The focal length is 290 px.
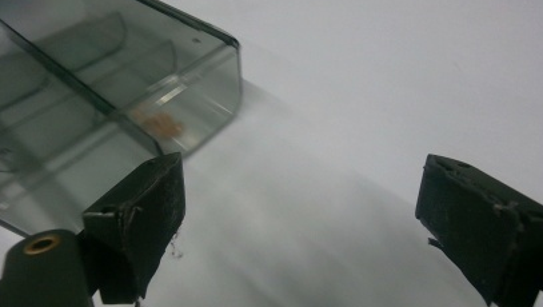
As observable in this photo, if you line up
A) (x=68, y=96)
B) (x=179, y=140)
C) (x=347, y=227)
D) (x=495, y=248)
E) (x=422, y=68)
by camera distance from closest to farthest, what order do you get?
(x=495, y=248) < (x=347, y=227) < (x=179, y=140) < (x=68, y=96) < (x=422, y=68)

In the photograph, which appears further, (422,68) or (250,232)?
(422,68)

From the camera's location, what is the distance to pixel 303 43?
9.18 inches

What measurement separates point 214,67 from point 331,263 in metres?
0.107

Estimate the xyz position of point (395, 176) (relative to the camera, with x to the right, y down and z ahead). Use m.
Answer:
(0.067, 0.013, 0.156)

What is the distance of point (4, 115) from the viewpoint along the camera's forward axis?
178 millimetres

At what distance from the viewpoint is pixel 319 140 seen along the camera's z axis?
6.71 inches

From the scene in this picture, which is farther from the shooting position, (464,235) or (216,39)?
(216,39)

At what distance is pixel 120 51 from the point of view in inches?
8.67

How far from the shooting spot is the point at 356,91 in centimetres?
19.8

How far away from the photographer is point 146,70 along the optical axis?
0.206 metres

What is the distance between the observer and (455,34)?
0.803ft

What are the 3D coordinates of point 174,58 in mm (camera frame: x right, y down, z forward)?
(-65, -64, 195)

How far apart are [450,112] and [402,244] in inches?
4.05

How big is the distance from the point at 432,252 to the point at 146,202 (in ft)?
0.415

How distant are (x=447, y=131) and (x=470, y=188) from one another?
12.2 cm

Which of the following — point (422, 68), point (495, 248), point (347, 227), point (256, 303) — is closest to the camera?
point (495, 248)

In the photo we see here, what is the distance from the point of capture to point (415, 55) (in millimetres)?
225

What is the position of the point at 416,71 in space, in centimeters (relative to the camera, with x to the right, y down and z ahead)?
(10.7, -6.0, 21.3)

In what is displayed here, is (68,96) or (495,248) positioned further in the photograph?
(68,96)

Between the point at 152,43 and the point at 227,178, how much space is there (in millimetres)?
122

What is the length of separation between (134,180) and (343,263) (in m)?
0.096

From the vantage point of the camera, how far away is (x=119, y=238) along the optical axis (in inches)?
2.46
